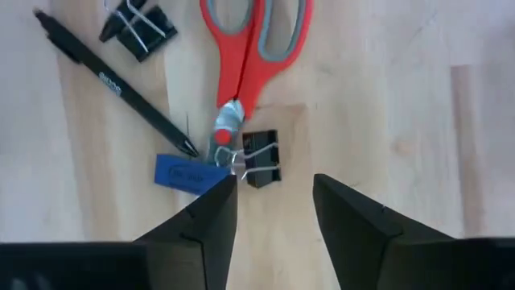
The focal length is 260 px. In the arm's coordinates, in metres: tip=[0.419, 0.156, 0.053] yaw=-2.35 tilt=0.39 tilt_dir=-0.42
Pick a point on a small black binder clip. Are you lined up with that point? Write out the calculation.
Small black binder clip: pixel (261, 159)
Spot straight below the gripper: (286, 172)
Error right in the image ~ -0.014 m
Error up in the image ~ 0.009 m
Image right, in the arm's axes = (cos(yaw), sin(yaw)) = (cos(-2.35), sin(-2.35)) = (-0.703, -0.711)
Image up, in the arm's axes = (-sin(yaw), cos(yaw)) = (0.711, -0.703)
Move = error right * image right + error up * image up = -0.014 * (-0.703, -0.711) + 0.009 * (0.711, -0.703) = (0.016, 0.004) m
Goal = tip + move = (0.419, 0.156) + (0.016, 0.004) = (0.435, 0.160) m
Distance to move = sqrt(0.016**2 + 0.004**2) = 0.016 m
Lined up (within 0.02 m)? 0.016 < 0.02, so yes
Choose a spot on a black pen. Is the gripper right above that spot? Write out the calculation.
Black pen: pixel (113, 84)
Spot straight below the gripper: (286, 172)
Error right in the image ~ -0.109 m
Error up in the image ~ 0.057 m
Image right, in the arm's axes = (cos(yaw), sin(yaw)) = (cos(-2.35), sin(-2.35)) = (-0.703, -0.711)
Image up, in the arm's axes = (-sin(yaw), cos(yaw)) = (0.711, -0.703)
Move = error right * image right + error up * image up = -0.109 * (-0.703, -0.711) + 0.057 * (0.711, -0.703) = (0.117, 0.037) m
Goal = tip + move = (0.419, 0.156) + (0.117, 0.037) = (0.536, 0.193) m
Distance to move = sqrt(0.117**2 + 0.037**2) = 0.123 m
Lined up (within 0.02 m)? 0.123 >= 0.02, so no
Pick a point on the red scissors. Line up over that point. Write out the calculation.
Red scissors: pixel (250, 48)
Spot straight below the gripper: (286, 172)
Error right in the image ~ -0.021 m
Error up in the image ~ 0.076 m
Image right, in the arm's axes = (cos(yaw), sin(yaw)) = (cos(-2.35), sin(-2.35)) = (-0.703, -0.711)
Image up, in the arm's axes = (-sin(yaw), cos(yaw)) = (0.711, -0.703)
Move = error right * image right + error up * image up = -0.021 * (-0.703, -0.711) + 0.076 * (0.711, -0.703) = (0.069, -0.038) m
Goal = tip + move = (0.419, 0.156) + (0.069, -0.038) = (0.488, 0.118) m
Distance to move = sqrt(0.069**2 + (-0.038)**2) = 0.079 m
Lined up before moving (within 0.02 m)? 0.079 >= 0.02, so no
